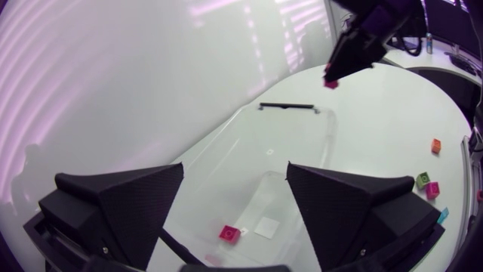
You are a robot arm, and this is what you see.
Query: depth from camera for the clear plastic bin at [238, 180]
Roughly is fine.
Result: 0.33 metres
